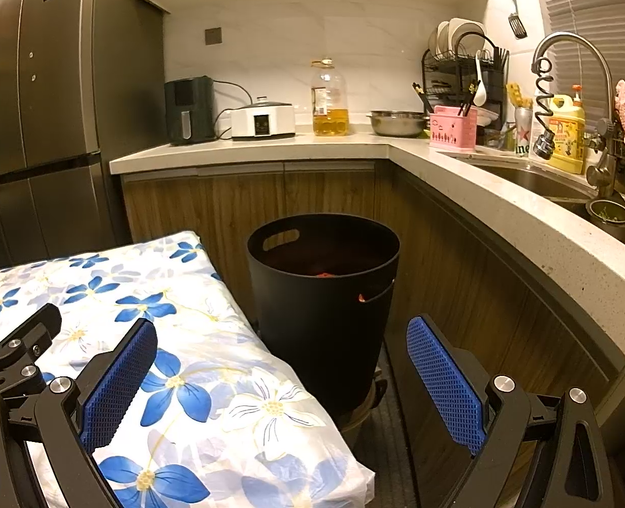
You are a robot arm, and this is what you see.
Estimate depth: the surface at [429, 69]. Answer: 1248 mm
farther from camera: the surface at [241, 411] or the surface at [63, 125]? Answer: the surface at [63, 125]
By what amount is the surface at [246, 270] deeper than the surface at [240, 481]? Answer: 903 mm
